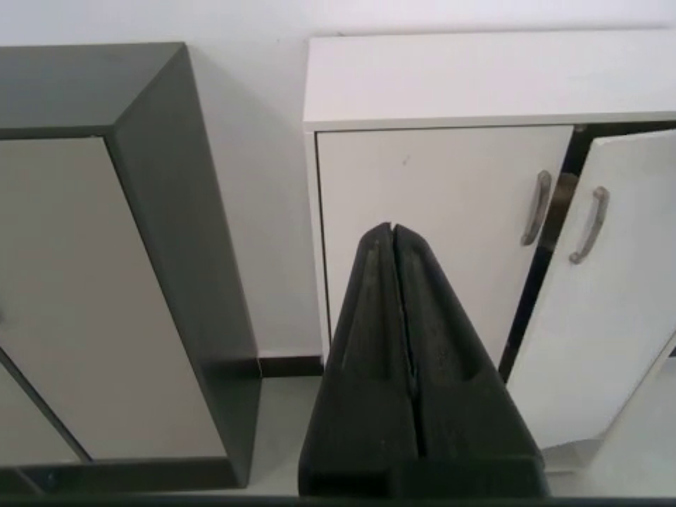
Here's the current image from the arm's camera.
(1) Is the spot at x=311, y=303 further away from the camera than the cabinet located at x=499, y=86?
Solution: yep
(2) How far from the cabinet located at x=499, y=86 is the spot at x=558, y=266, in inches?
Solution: roughly 7.2 inches
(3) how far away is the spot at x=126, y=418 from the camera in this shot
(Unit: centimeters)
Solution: roughly 64.8 centimeters
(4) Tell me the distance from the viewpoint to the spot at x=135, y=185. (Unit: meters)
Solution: roughly 0.414 meters
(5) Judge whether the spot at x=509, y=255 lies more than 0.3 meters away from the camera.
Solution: yep
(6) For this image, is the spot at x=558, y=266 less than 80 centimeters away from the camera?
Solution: yep
